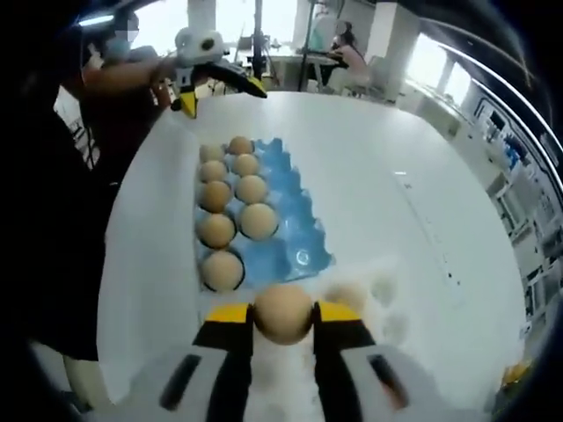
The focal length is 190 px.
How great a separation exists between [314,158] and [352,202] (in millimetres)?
113

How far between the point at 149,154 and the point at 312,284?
0.416m

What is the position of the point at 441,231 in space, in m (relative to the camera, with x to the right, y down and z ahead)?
(0.306, 0.029, 0.262)

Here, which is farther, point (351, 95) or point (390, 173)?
point (351, 95)

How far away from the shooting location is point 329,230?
24.3cm

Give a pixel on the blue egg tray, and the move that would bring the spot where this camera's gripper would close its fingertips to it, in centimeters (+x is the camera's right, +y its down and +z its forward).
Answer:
(299, 236), offset (0.7, -3.2, 8.1)

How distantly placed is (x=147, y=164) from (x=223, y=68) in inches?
9.62

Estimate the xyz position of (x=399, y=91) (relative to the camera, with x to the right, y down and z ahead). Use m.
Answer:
(2.010, -2.157, 2.176)

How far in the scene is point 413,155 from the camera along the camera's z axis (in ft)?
1.319

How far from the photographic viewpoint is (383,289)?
0.178 metres

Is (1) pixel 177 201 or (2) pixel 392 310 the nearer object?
(2) pixel 392 310

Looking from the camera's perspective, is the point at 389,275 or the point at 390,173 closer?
the point at 389,275

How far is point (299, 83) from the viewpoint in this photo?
1540mm

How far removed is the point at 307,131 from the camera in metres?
0.388

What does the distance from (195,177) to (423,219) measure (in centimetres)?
41.6

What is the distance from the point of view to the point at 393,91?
216.2 cm

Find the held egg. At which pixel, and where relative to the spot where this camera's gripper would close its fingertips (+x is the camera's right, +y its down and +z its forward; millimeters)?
(282, 312), offset (-12, -4, -38)

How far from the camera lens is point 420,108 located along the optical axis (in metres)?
1.941

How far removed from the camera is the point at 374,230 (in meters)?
0.250
